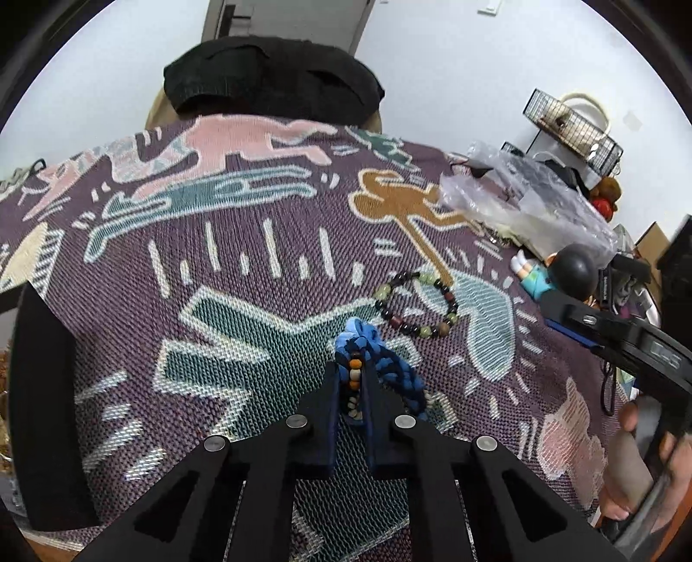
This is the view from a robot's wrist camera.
Compute the depth of the spot at pixel (410, 327) in camera coordinates.
[A] 268mm
[B] 416mm
[C] 112mm
[D] 173mm
Answer: [D] 173mm
What's the distance to the spot at pixel (219, 301) from the camera position?
[A] 149mm
[B] 86mm
Answer: [A] 149mm
Report the depth value at the spot at pixel (354, 262).
[A] 98mm
[B] 201mm
Answer: [B] 201mm
Who's farther from the camera here, the spot at pixel (369, 88) or the spot at pixel (210, 158)?
[A] the spot at pixel (369, 88)
[B] the spot at pixel (210, 158)
Answer: [A] the spot at pixel (369, 88)
How far does the camera sit from the spot at pixel (213, 179)?
[A] 419mm
[B] 220mm
[C] 798mm
Answer: [B] 220mm
How far does the camera sit from the spot at pixel (548, 213)?
[A] 475mm
[B] 236mm
[C] 958mm
Answer: [B] 236mm
